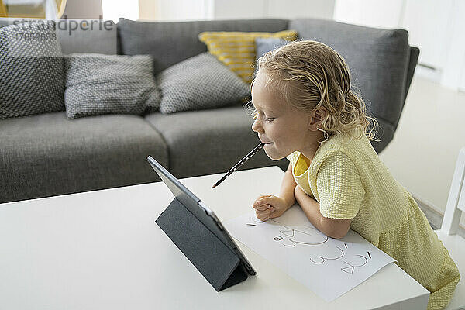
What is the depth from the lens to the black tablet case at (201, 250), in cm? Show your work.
Edges: (168, 205), (239, 283)
True size parallel to the image plane ≈ 20.3 cm
Size in pixels = √((239 − 168)² + (283 − 205)²) = 105 px
Focal length ≈ 490 px
Depth = focal length × true size ÷ size in pixels = 490 × 20.3 ÷ 105 = 94.7 cm
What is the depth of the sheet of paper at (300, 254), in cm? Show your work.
Edges: (226, 221), (394, 262)
True size parallel to the image plane ≈ 34.8 cm
Size in pixels = √((394 − 226)² + (262 − 221)²) = 173 px
Depth = focal length × true size ÷ size in pixels = 490 × 34.8 ÷ 173 = 98.6 cm
